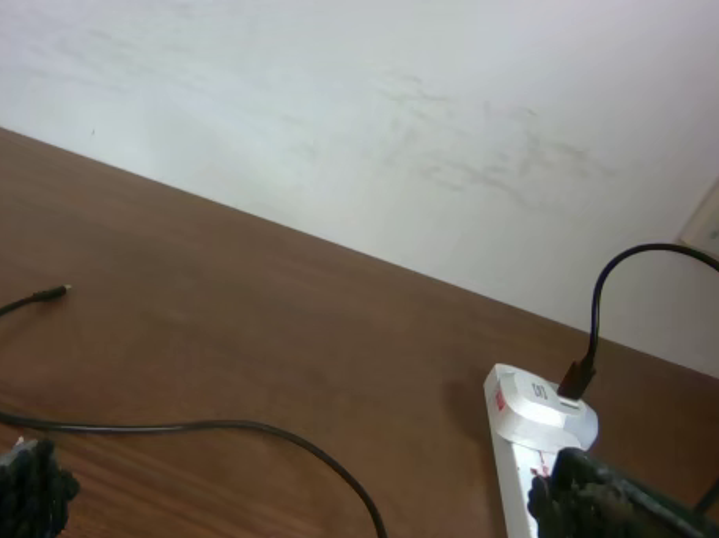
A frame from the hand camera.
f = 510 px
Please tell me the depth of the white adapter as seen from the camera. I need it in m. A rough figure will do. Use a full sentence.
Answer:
The white adapter sits 0.35 m from the camera.
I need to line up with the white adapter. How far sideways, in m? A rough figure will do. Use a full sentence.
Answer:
The left/right displacement of the white adapter relative to the tool tip is 0.16 m right.
